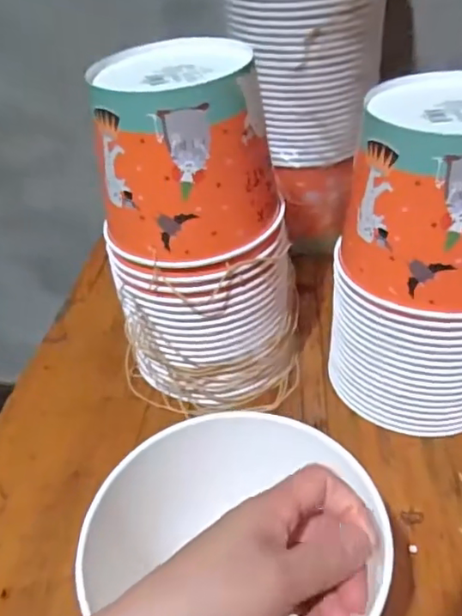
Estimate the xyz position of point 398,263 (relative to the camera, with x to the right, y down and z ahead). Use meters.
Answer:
(0.125, -0.033, 0.424)

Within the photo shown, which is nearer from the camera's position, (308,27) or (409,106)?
(409,106)

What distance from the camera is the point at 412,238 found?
408 mm

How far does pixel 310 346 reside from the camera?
612 mm

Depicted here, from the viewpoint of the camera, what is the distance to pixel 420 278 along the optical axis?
1.363 ft

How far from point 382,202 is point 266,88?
267mm

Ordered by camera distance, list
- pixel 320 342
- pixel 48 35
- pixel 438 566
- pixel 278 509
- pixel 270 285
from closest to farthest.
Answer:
pixel 278 509, pixel 438 566, pixel 270 285, pixel 320 342, pixel 48 35

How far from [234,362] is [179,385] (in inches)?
2.45

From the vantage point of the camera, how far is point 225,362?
52.2cm

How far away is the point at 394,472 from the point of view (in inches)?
19.55

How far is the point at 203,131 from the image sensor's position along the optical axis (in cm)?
41.0

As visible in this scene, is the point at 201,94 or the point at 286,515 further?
the point at 201,94

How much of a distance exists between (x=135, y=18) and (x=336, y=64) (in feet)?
1.418

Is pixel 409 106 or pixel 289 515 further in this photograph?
pixel 409 106

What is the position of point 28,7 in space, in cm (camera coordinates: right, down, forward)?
(-32.7, -48.6, 91.6)

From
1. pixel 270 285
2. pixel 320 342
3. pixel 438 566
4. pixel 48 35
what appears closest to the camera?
pixel 438 566

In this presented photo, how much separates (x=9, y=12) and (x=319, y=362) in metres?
0.782

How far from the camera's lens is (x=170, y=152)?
41.4 cm

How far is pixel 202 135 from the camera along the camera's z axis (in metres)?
0.411

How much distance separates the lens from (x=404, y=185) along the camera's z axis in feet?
1.296

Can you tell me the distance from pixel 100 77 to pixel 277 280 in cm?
23.0

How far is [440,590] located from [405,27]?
673 millimetres

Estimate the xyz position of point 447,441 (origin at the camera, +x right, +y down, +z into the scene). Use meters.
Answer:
(0.194, 0.119, 0.511)
